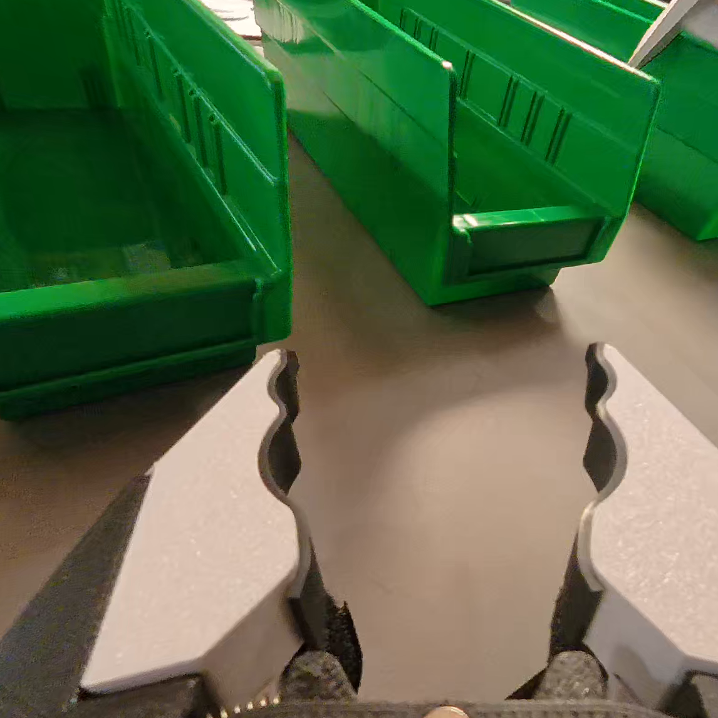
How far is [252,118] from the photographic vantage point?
16.1 centimetres

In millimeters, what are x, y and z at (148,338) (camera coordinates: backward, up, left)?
(-167, 5, 62)

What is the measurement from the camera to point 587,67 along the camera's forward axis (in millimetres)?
233

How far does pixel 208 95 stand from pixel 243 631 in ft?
0.597

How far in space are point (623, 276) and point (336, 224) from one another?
17.1 centimetres

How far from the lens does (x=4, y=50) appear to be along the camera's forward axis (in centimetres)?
34.3

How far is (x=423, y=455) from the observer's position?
181 millimetres

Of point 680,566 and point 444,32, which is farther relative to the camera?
point 444,32

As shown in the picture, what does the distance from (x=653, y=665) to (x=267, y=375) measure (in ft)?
0.304

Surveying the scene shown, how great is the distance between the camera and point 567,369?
0.220 meters

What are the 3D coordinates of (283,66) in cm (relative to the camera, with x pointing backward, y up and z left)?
(-35.9, 18.8, 4.5)

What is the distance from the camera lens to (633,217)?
0.347m

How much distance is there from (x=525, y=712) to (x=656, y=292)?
288mm

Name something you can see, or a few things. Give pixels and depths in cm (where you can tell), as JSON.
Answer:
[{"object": "narrow bin", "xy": [462, 137]}, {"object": "wide bin", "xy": [58, 163], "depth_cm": 31.8}, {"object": "grey table", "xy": [690, 319], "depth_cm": 25.7}]

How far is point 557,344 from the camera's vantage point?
0.767 ft

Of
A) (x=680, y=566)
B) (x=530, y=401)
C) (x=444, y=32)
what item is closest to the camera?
(x=680, y=566)

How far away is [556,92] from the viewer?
0.252 m

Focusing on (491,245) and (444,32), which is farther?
(444,32)
